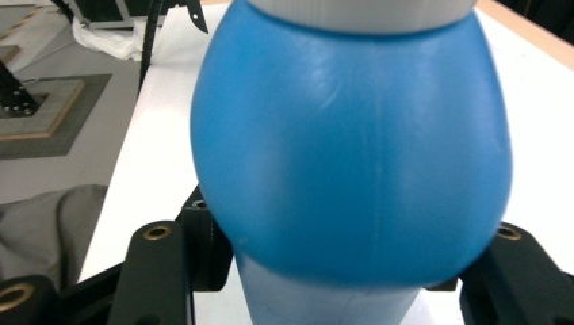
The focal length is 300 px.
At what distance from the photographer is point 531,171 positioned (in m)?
0.244

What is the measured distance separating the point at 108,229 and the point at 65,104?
4.740 ft

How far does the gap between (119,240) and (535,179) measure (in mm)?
326

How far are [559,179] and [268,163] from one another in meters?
0.294

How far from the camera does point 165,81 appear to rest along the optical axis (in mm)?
346

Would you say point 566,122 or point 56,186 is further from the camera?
point 56,186

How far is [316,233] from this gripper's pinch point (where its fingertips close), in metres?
0.061

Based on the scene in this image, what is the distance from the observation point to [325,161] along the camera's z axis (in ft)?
0.157

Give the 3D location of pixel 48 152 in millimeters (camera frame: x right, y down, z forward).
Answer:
(-951, -39, 1164)

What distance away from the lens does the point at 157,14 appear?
0.344 meters

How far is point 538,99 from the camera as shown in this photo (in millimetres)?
310

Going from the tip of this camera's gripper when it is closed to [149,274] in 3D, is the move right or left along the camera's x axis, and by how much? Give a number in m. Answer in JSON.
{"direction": "left", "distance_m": 0.037}

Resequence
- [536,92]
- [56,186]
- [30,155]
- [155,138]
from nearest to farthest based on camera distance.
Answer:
[155,138] < [536,92] < [56,186] < [30,155]

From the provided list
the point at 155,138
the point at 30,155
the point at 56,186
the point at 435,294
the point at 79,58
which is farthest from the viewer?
the point at 79,58

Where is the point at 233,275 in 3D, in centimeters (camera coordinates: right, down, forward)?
(-3.4, 7.4, 19.1)

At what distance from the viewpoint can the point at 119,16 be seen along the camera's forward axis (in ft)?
5.456

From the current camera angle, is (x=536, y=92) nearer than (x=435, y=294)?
No

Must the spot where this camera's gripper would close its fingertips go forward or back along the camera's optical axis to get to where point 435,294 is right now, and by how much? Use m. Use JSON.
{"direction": "forward", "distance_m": 0.067}

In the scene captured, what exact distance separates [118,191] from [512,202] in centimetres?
31.0

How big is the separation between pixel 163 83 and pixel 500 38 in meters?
0.451

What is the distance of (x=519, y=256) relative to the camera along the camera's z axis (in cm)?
6.5

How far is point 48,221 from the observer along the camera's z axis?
11.75 inches

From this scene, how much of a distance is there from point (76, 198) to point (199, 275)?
0.318 metres

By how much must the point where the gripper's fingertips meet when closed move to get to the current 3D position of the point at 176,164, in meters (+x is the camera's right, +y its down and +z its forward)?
(-0.105, -0.004, 0.144)

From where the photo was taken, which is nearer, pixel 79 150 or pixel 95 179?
pixel 95 179

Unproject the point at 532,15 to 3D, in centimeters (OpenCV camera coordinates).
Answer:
(125.6, -74.8, 149.4)

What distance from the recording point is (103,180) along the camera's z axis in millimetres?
1071
